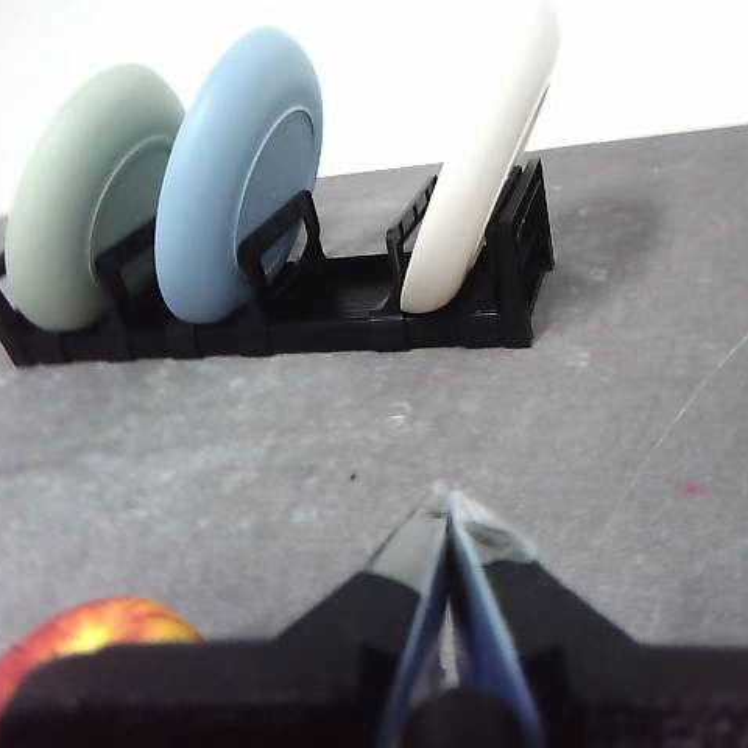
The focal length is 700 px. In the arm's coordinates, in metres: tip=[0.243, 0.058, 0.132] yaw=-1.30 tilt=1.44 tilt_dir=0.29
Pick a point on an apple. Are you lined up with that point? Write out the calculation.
Apple: pixel (52, 636)
Going straight down, the gripper lands: below the picture
Gap right in the picture ≈ -0.134 m
Gap up in the picture ≈ 0.044 m
Picture right, in the arm's axes = (cos(yaw), sin(yaw)) = (cos(-1.30), sin(-1.30)) = (0.267, -0.964)
Picture up, in the arm's axes = (-sin(yaw), cos(yaw)) = (0.964, 0.267)
Move = gap right × picture right + gap up × picture up = -0.134 × (0.267, -0.964) + 0.044 × (0.964, 0.267) = (0.007, 0.141) m
Goal = tip + move = (0.243, 0.058) + (0.007, 0.141) = (0.250, 0.199) m
Distance to move = √(0.007² + 0.141²) = 0.141 m
Lined up (within 0.02 m)? 0.141 ≥ 0.02, so no
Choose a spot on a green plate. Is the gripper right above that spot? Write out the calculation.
Green plate: pixel (88, 195)
Going straight down, the gripper lands: below the picture
Gap right in the picture ≈ -0.223 m
Gap up in the picture ≈ 0.326 m
Picture right, in the arm's axes = (cos(yaw), sin(yaw)) = (cos(-1.30), sin(-1.30)) = (0.267, -0.964)
Picture up, in the arm's axes = (-sin(yaw), cos(yaw)) = (0.964, 0.267)
Move = gap right × picture right + gap up × picture up = -0.223 × (0.267, -0.964) + 0.326 × (0.964, 0.267) = (0.255, 0.302) m
Goal = tip + move = (0.243, 0.058) + (0.255, 0.302) = (0.498, 0.360) m
Distance to move = √(0.255² + 0.302²) = 0.395 m
Lined up (within 0.02 m)? 0.395 ≥ 0.02, so no
